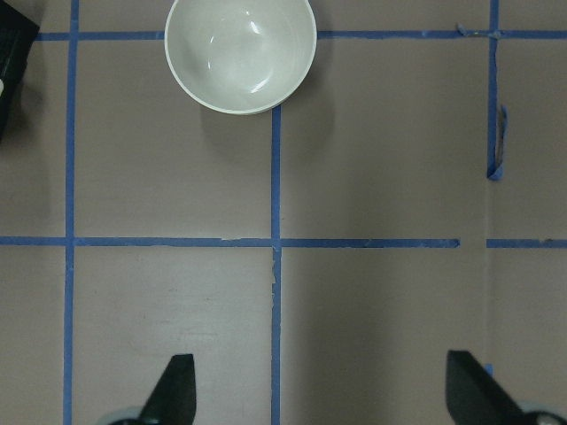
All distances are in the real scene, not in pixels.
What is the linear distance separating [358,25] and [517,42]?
0.598 ft

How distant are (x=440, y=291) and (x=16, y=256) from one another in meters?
0.481

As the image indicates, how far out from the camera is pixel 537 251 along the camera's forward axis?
46.4 centimetres

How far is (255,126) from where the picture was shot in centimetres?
46.2

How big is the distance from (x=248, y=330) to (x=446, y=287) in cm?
22.9

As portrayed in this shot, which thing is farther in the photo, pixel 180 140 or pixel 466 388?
pixel 180 140

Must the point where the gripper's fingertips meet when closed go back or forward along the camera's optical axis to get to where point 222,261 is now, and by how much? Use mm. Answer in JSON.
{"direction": "forward", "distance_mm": 303}

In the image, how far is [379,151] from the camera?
1.518 feet

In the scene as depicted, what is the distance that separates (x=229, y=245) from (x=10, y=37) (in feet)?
1.079

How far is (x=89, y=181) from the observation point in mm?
461

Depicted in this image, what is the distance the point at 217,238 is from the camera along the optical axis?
0.463 meters

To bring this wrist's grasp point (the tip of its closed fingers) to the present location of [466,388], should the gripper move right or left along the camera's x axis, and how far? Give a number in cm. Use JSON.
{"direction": "right", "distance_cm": 4.5}

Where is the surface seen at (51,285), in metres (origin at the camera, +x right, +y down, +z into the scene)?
(-0.266, 0.083, 0.462)

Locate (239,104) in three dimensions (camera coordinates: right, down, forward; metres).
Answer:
(-0.052, -0.117, 0.450)

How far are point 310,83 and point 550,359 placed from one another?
0.417 metres

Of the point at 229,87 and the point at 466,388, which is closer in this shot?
the point at 466,388

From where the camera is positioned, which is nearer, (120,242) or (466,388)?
(466,388)

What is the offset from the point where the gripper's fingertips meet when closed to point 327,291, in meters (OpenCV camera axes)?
(0.033, 0.032, 0.304)

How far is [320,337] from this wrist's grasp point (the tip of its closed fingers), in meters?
0.317

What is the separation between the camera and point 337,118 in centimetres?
46.2

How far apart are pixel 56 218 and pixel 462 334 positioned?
18.78 inches

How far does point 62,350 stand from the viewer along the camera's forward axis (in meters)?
0.462

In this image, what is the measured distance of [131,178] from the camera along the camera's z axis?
0.461 meters

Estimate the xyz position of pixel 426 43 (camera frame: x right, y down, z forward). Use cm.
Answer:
(15.7, -19.0, 46.2)

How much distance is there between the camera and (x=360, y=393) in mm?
466
